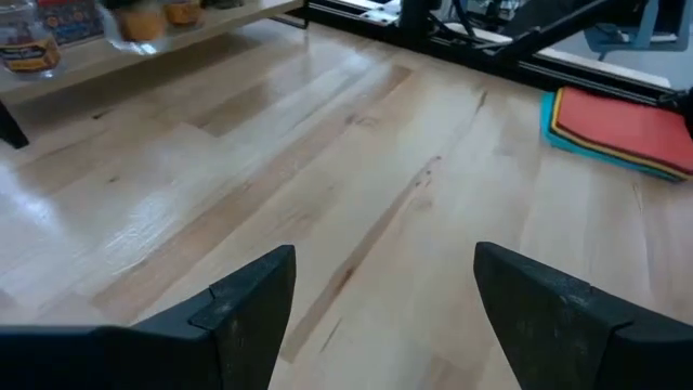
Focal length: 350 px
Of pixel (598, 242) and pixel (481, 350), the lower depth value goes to pixel (481, 350).
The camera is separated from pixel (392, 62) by 480 mm.
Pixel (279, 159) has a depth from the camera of 308 mm.
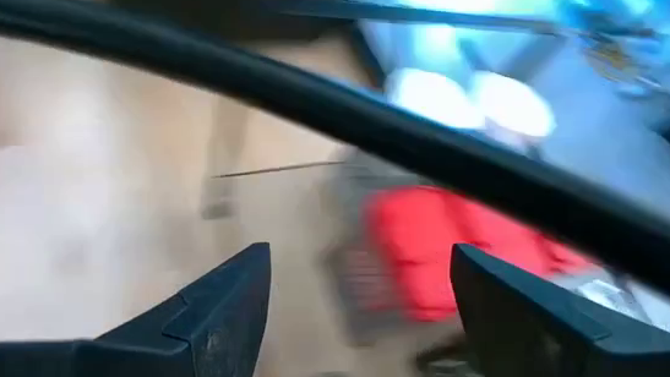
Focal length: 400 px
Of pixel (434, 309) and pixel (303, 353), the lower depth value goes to pixel (434, 309).
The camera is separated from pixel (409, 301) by 176 mm.
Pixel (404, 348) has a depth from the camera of 248 mm.
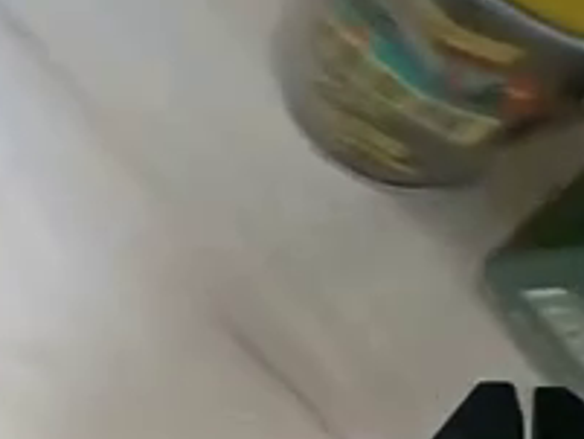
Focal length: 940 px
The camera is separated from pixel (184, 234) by 210 mm.
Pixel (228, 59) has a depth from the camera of 214 mm.
